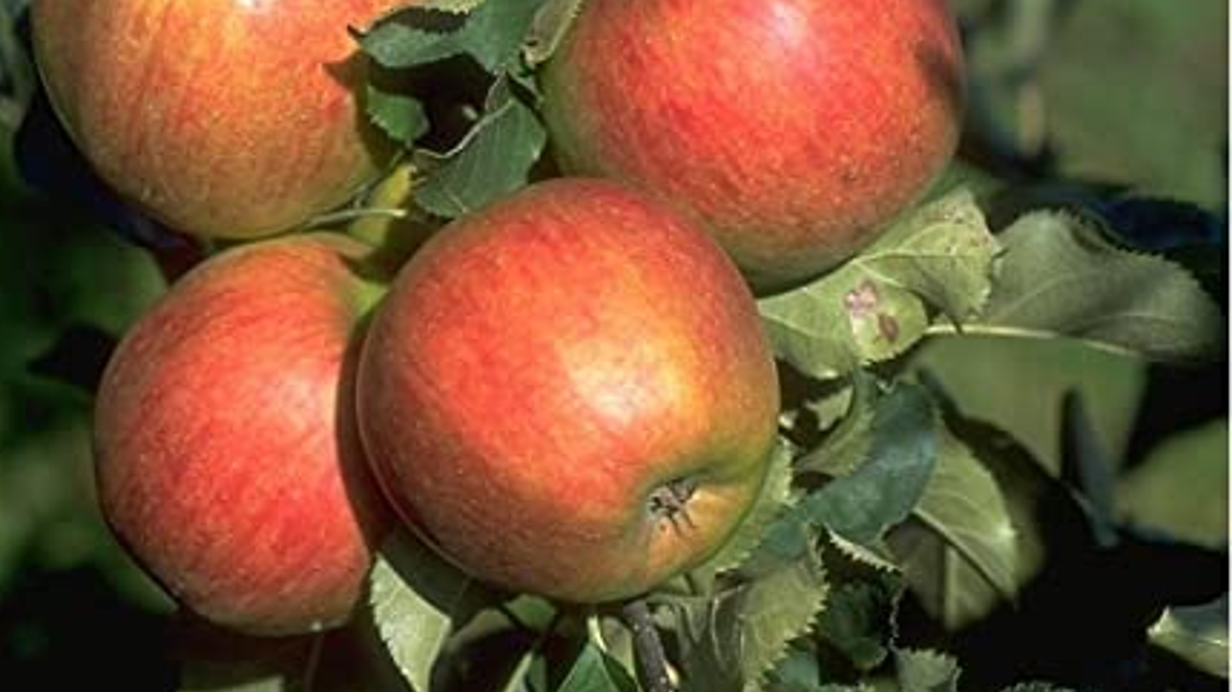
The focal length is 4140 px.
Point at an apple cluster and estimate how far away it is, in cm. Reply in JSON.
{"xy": [515, 300], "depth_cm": 66.2}
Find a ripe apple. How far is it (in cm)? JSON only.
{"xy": [228, 12], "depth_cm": 69.7}
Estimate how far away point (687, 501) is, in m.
0.68
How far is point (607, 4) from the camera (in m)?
0.70
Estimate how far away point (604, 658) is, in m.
0.71
